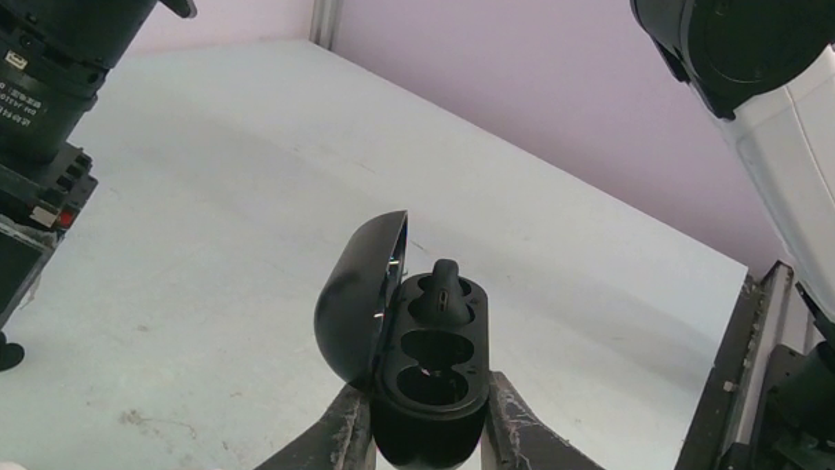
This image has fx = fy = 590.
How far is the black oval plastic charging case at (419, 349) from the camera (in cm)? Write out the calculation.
Real size ≈ 5.3 cm
Endpoints: (352, 237), (476, 444)
Apparent size = √((476 − 352)² + (444 − 237)²) = 241 px
Distance = focal length × real size / apparent size = 590 × 5.3 / 241 = 13.0 cm
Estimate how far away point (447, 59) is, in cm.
83.4
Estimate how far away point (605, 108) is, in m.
0.75
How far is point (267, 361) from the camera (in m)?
0.38
